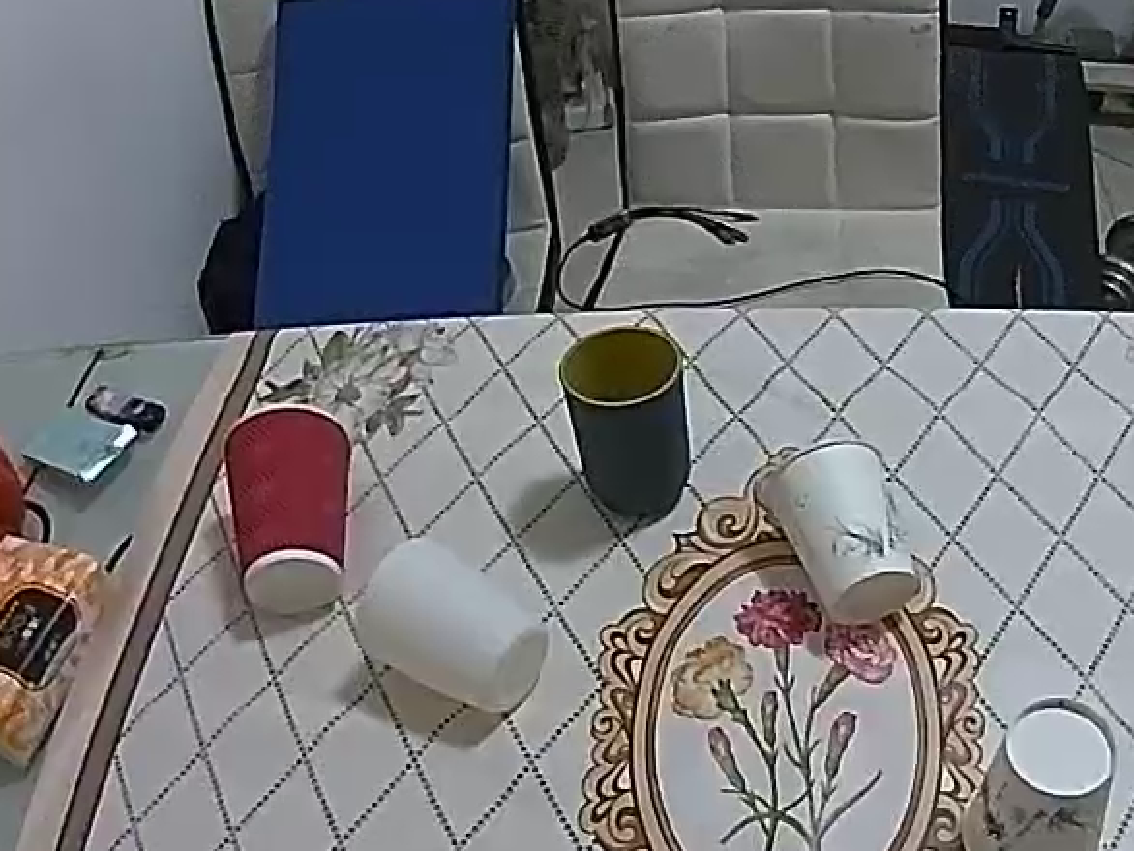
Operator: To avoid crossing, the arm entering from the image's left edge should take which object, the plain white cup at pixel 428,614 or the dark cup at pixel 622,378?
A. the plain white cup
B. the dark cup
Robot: A.
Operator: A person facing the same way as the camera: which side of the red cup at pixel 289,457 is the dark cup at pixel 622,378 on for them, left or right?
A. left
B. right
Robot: B.
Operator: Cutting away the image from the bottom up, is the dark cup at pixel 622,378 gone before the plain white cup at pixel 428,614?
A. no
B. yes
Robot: A.
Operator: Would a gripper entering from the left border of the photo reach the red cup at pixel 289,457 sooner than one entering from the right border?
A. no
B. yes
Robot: B.
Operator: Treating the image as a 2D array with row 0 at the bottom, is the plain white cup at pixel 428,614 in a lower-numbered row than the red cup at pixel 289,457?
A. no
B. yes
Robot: B.
